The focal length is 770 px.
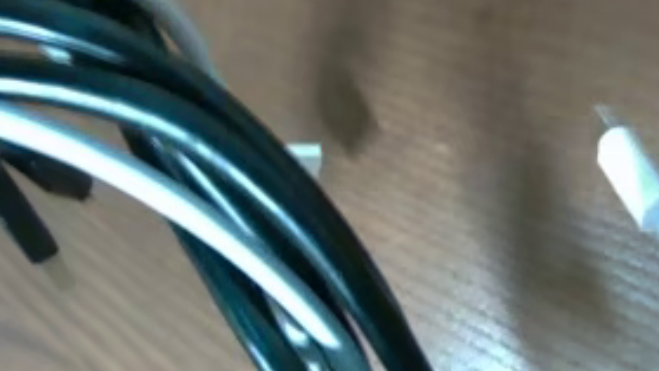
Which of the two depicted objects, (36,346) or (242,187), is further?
(36,346)

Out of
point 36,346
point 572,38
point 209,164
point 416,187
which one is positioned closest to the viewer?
point 209,164

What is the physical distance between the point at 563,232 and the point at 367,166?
0.063 meters

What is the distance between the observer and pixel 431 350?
0.204m

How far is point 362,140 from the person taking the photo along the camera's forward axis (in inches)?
8.82

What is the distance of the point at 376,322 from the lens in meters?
0.100

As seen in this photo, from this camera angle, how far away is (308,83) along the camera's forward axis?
0.239 metres

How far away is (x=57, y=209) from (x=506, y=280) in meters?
0.196

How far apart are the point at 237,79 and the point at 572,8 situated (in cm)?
11.4

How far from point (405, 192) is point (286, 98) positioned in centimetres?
5.4

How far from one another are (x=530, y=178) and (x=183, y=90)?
0.114 metres

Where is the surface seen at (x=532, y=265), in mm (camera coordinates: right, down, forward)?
(51, 20, 187)

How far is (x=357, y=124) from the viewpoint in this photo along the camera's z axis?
0.226m

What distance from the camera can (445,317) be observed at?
202mm

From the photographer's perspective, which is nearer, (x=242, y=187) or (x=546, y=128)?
(x=242, y=187)

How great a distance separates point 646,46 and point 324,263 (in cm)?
11.3

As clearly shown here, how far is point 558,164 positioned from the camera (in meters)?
0.185

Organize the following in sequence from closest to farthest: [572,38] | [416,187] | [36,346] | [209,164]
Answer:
[209,164] → [572,38] → [416,187] → [36,346]

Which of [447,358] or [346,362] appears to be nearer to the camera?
[346,362]

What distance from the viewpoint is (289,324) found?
0.100 meters

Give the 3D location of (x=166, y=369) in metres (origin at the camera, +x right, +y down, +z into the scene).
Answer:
(-0.056, 0.065, 0.273)

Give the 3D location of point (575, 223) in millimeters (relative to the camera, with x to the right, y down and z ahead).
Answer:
(60, 9, 181)

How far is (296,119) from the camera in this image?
0.241 meters
